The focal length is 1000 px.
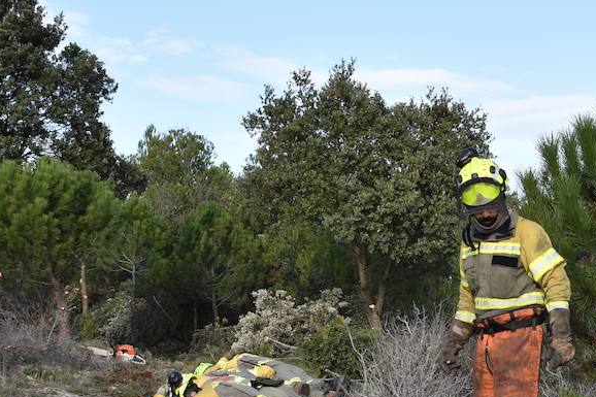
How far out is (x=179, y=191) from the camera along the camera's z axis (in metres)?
31.0

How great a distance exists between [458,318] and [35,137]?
694 inches

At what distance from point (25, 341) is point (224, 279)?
231 inches

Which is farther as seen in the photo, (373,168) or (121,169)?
(121,169)

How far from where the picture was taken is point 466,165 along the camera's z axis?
5795 millimetres

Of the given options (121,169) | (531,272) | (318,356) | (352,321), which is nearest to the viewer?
(531,272)

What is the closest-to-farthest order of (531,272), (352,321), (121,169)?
1. (531,272)
2. (352,321)
3. (121,169)

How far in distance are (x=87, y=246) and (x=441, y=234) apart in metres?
5.47

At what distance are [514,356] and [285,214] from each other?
419 inches

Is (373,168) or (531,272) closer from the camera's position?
(531,272)

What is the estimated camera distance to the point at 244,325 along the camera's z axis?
1366cm

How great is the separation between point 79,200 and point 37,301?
1.66 m

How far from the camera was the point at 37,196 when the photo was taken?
1510 cm

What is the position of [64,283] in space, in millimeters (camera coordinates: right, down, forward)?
(-3656, 1347, 16053)

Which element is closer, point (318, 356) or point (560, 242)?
point (560, 242)

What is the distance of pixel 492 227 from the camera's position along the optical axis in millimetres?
5755

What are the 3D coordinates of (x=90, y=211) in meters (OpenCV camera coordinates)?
(-3.14, 0.22, 15.61)

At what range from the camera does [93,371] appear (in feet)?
34.7

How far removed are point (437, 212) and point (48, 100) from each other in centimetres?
1096

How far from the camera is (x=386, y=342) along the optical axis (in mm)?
9263

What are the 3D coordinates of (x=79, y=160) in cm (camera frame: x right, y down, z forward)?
(-478, -81, 2277)

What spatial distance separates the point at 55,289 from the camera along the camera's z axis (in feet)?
50.5

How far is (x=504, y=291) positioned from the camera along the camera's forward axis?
574 cm
